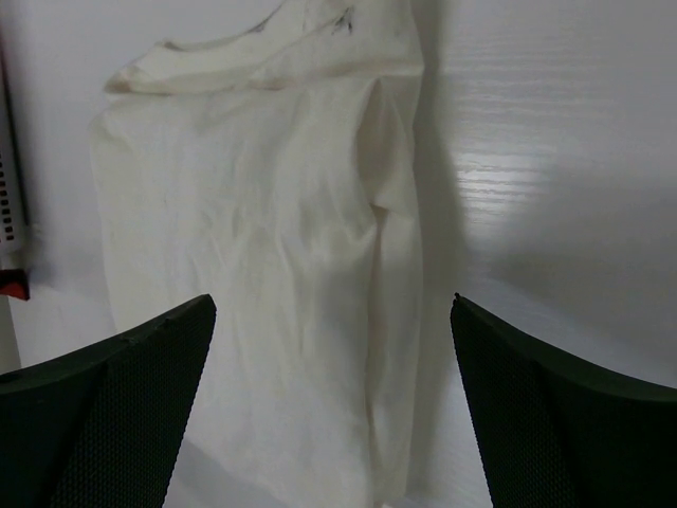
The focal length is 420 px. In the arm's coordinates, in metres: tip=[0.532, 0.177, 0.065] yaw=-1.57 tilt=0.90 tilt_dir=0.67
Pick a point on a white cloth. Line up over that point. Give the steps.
White cloth: at (252, 153)
Going straight down, the gripper lands at: (355, 295)
Gap right in the image ~ -0.057 m
Gap up in the image ~ 0.053 m
Image right, in the arm's axes = (cos(yaw), sin(yaw)) = (cos(-1.57), sin(-1.57)) = (0.001, -1.000)
Image up, in the arm's axes = (-sin(yaw), cos(yaw)) = (1.000, 0.001)
Move = gap right * image right + gap up * image up = -0.057 * (0.001, -1.000) + 0.053 * (1.000, 0.001) = (0.053, 0.057) m
Goal = tip + move = (0.532, 0.177) + (0.053, 0.057) = (0.585, 0.234) m
Distance to move = sqrt(0.053**2 + 0.057**2) = 0.078 m
Lined up already (within 0.02 m)? 0.078 >= 0.02, so no
